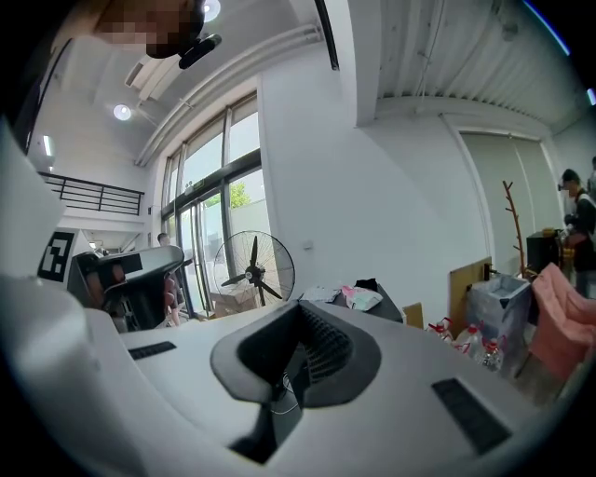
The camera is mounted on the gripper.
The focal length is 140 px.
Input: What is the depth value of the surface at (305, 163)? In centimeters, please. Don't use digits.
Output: one hundred seventy-five centimetres
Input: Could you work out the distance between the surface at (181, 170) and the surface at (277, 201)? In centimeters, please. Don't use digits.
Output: four hundred nineteen centimetres
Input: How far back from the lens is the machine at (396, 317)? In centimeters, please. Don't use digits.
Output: fifty-seven centimetres
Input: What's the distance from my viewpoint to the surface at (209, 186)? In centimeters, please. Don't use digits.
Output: two hundred eighty-five centimetres
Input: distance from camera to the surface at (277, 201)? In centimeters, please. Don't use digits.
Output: one hundred eighty-seven centimetres
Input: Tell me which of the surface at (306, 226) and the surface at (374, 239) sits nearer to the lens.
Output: the surface at (374, 239)
